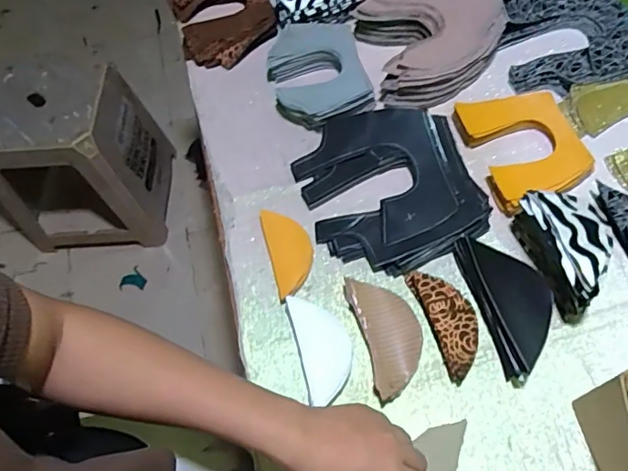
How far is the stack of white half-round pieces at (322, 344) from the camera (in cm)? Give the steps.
Endpoints: (294, 296), (322, 407)
Actual span ≈ 11.7 cm
Span in pixels = √((322 - 294)² + (407 - 296)²) = 114 px
Focal length ≈ 520 px
Distance from the camera = focal length · actual span / span in pixels = 520 · 11.7 / 114 = 53.4 cm
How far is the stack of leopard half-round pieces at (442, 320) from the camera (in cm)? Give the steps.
Endpoints: (412, 271), (462, 381)
Actual span ≈ 12.7 cm
Span in pixels = √((462 - 412)² + (381 - 271)²) = 121 px
Distance from the camera = focal length · actual span / span in pixels = 520 · 12.7 / 121 = 54.6 cm
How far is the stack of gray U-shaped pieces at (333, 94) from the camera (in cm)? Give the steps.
Endpoints: (267, 80), (370, 80)
Actual span ≈ 13.7 cm
Span in pixels = 370 - 267 = 103 px
Distance from the camera = focal length · actual span / span in pixels = 520 · 13.7 / 103 = 69.2 cm
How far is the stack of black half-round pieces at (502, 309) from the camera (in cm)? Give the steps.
Endpoints: (461, 237), (524, 383)
Actual span ≈ 16.4 cm
Span in pixels = √((524 - 461)² + (383 - 237)²) = 159 px
Distance from the camera = focal length · actual span / span in pixels = 520 · 16.4 / 159 = 53.6 cm
